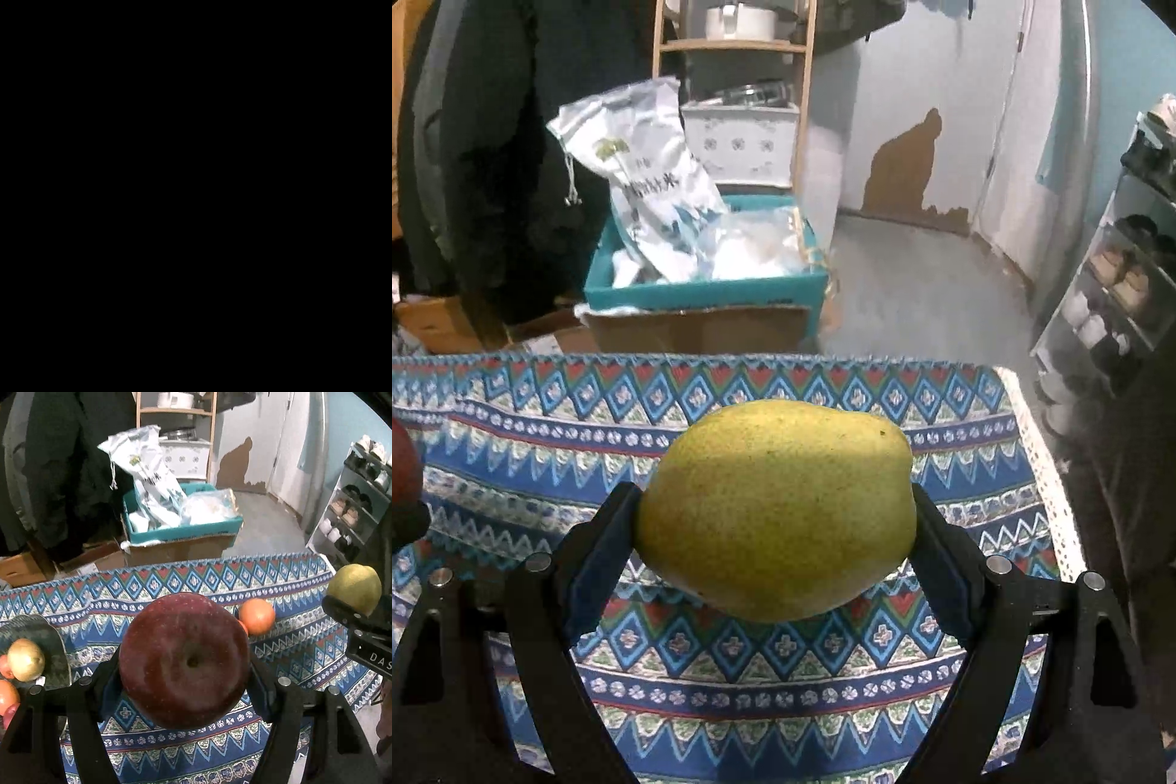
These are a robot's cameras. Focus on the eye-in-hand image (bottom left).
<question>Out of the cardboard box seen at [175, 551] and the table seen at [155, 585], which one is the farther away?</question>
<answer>the cardboard box</answer>
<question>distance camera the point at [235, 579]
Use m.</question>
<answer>roughly 0.358 m</answer>
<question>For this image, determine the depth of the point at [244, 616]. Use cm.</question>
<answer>roughly 28.5 cm</answer>
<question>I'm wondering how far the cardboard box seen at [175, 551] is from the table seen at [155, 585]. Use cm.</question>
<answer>roughly 24.2 cm</answer>
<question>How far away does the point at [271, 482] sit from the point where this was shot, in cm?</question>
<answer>roughly 155.8 cm</answer>
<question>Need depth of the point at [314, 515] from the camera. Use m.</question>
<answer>roughly 1.174 m</answer>
